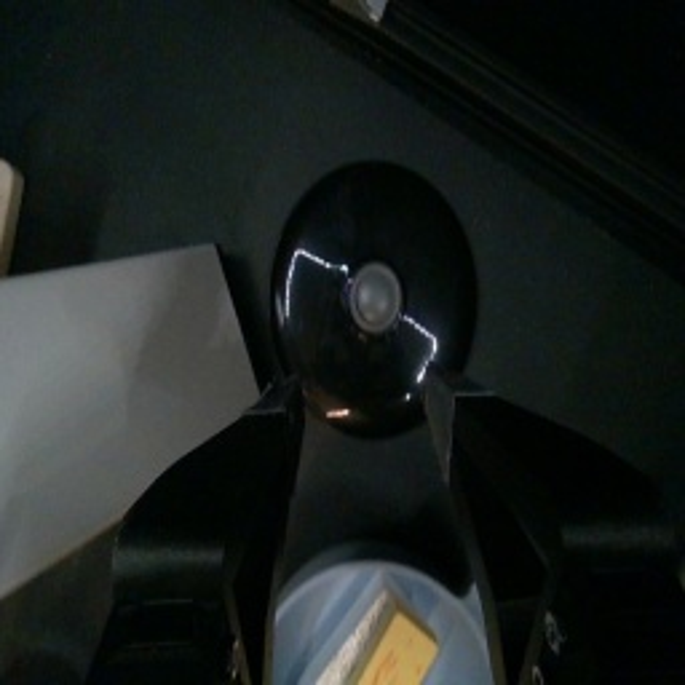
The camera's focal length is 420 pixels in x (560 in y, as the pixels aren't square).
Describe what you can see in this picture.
A gripper's two black jaws reach toward a shiny black round lid with a grey center knob on a dark surface, with a flat grey panel to the left and a pale round container holding a yellow item at the bottom.
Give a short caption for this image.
Gripper above a glossy black lid
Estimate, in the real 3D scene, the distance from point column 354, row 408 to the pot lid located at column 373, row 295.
5.1 centimetres
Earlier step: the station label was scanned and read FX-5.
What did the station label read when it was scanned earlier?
FX-5
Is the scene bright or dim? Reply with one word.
Dim
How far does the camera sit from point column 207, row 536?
7.1 centimetres
